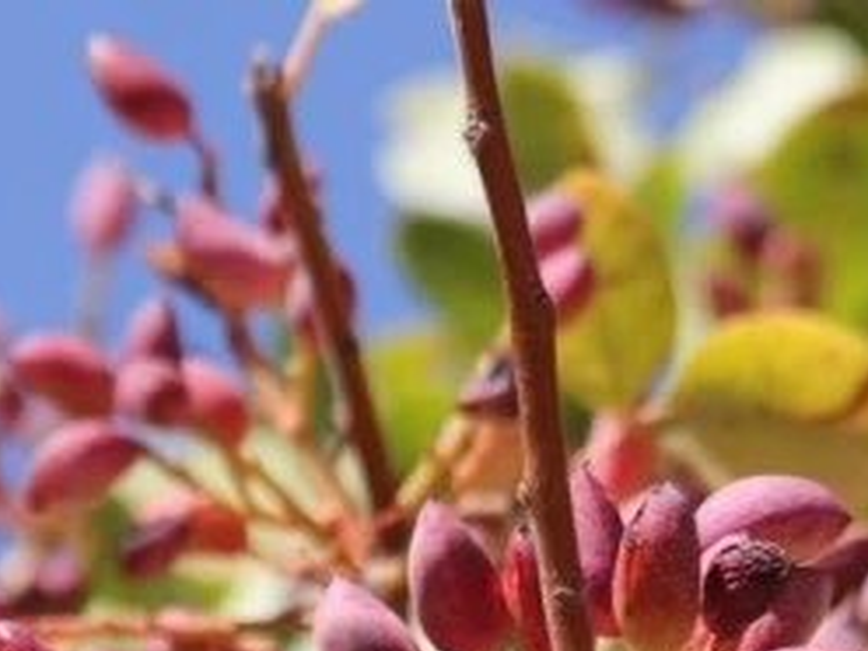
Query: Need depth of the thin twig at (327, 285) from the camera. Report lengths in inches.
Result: around 27.5 in
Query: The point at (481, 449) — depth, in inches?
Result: around 26.7 in
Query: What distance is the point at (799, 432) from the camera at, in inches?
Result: around 28.4 in
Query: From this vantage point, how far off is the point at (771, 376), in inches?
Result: around 28.3 in
